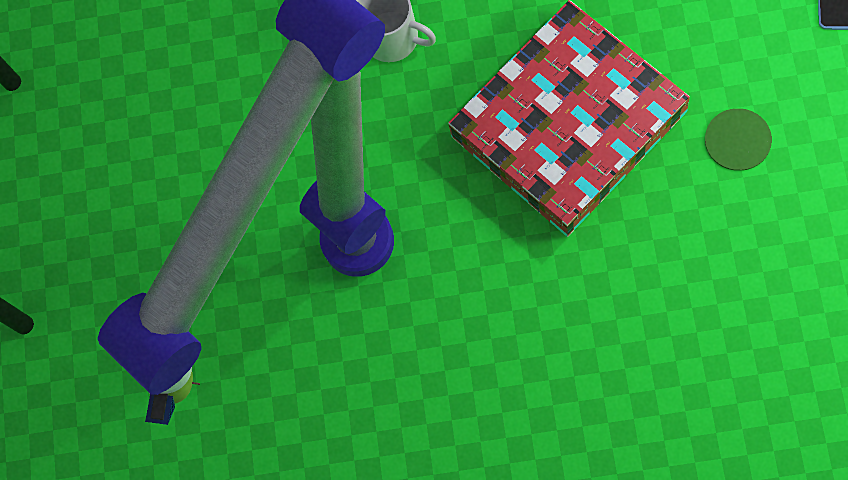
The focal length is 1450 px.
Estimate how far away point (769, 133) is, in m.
2.03
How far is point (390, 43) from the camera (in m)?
2.07
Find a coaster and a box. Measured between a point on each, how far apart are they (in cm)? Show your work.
Coaster: at (738, 139), depth ~ 203.3 cm
Box: at (568, 117), depth ~ 201.1 cm
Difference in the image plane ~ 24.3 cm
Depth difference = 203.3 - 201.1 = 2.2 cm
Straight-line distance = sqrt(difference in the image plane**2 + depth difference**2) = sqrt(24.3**2 + 2.2**2) = 24.4 cm
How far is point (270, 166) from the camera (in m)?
1.53
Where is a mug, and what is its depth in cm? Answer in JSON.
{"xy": [397, 29], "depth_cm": 204.1}
